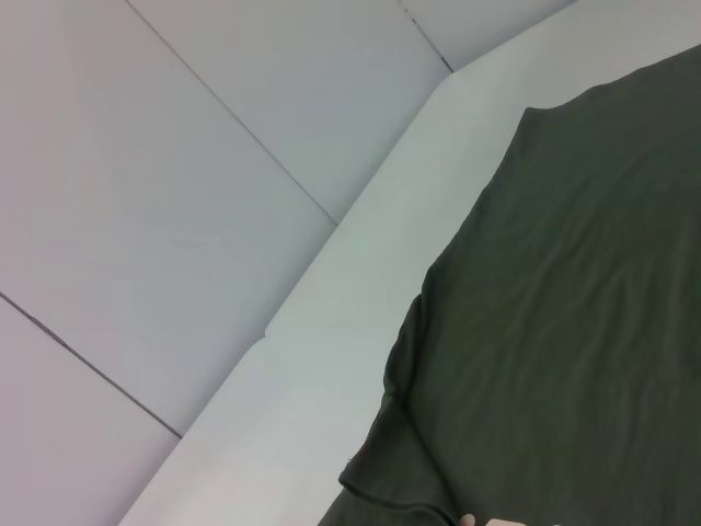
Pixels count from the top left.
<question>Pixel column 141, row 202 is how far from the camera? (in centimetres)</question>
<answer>84.9</answer>
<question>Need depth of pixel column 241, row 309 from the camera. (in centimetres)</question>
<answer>91.5</answer>
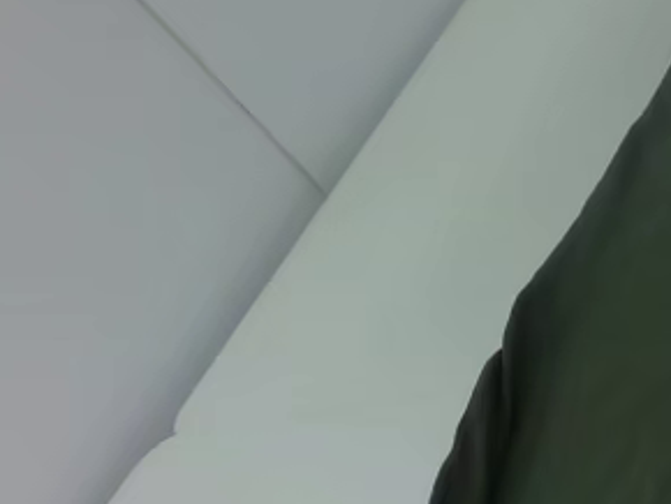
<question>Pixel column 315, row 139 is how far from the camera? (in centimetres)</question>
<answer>102.9</answer>
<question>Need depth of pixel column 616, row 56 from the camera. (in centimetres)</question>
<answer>80.2</answer>
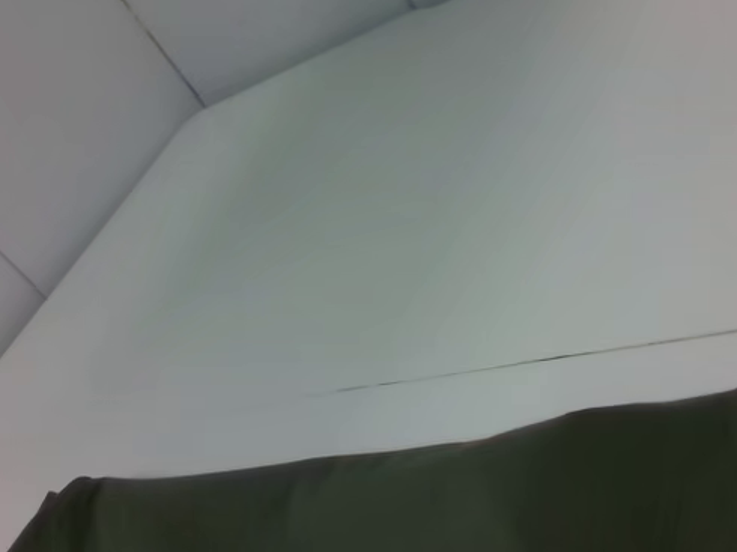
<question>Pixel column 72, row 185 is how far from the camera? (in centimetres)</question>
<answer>112.2</answer>
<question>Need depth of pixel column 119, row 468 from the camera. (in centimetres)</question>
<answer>65.6</answer>
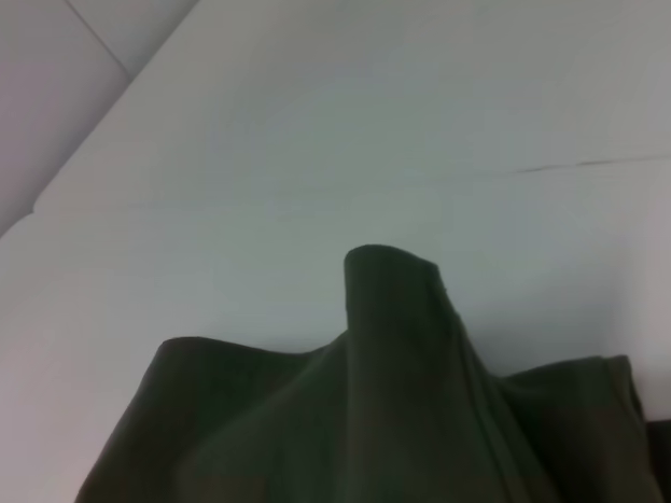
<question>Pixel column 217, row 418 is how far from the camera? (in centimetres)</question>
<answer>32.0</answer>
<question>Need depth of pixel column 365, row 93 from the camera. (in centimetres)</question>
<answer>49.9</answer>
